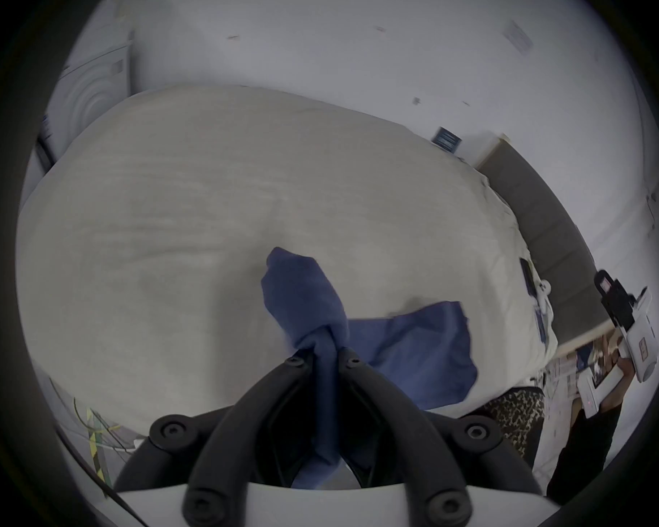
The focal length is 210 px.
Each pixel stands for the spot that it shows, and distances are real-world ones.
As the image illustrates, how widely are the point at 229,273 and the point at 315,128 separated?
0.540 m

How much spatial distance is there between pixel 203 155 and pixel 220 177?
0.101m

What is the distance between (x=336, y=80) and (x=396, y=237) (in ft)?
2.946

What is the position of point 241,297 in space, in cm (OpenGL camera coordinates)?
(-12.0, -4.6, -25.9)

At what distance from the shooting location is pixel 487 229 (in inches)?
23.38

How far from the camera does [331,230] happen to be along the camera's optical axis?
1.192 feet

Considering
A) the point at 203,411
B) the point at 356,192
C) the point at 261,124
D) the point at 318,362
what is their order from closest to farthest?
the point at 318,362
the point at 203,411
the point at 356,192
the point at 261,124

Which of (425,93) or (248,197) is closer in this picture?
(248,197)

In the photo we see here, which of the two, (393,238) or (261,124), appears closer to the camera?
(393,238)

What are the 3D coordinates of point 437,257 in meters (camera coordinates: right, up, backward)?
(0.245, 0.012, -0.426)

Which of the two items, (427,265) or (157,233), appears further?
(427,265)

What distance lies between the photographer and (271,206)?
347 mm

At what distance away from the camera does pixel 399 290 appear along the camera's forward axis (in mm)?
349

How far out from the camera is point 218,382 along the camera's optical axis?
0.651ft

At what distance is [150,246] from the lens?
0.784 feet

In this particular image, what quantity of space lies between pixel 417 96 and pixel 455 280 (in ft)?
3.238

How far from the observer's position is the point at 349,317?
295mm

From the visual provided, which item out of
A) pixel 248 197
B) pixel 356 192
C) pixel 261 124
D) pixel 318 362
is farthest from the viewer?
pixel 261 124

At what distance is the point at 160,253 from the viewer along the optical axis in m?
0.242

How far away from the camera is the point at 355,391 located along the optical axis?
71mm

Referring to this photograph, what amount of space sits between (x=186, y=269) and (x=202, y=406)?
0.614ft

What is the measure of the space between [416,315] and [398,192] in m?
0.329

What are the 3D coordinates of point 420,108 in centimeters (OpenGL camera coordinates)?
(48.9, 83.1, -82.0)
